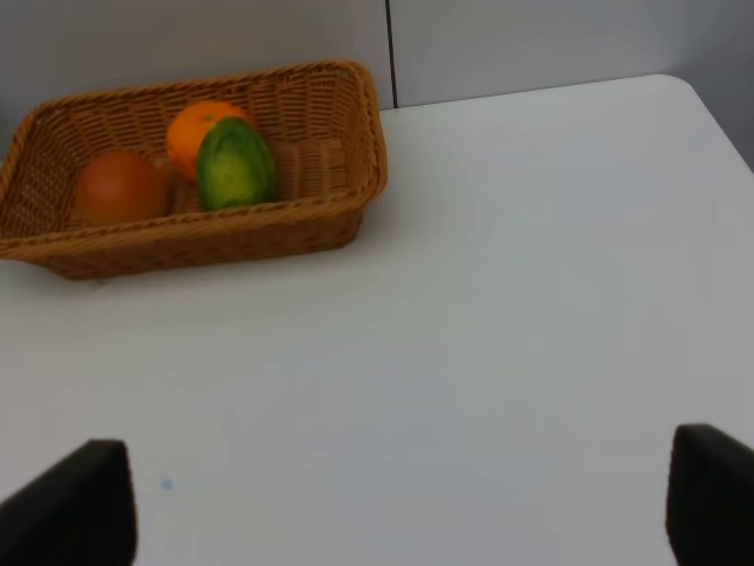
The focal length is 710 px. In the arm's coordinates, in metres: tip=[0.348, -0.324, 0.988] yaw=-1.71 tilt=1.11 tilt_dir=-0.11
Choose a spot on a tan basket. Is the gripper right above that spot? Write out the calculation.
Tan basket: pixel (354, 202)
Where the gripper would land: below the picture
Offset right in the picture ≈ -0.032 m
Offset up in the picture ≈ 0.318 m
Picture right, in the arm's axes = (cos(yaw), sin(yaw)) = (cos(-1.71), sin(-1.71)) = (-0.139, -0.990)
Picture up, in the arm's axes = (-sin(yaw), cos(yaw)) = (0.990, -0.139)
Move = offset right * picture right + offset up * picture up = -0.032 * (-0.139, -0.990) + 0.318 * (0.990, -0.139) = (0.319, -0.013) m
Goal = tip + move = (0.348, -0.324) + (0.319, -0.013) = (0.667, -0.337) m
Length of the move = sqrt(0.319^2 + (-0.013)^2) = 0.319 m
Lined up (within 0.02 m)? 0.319 >= 0.02, so no
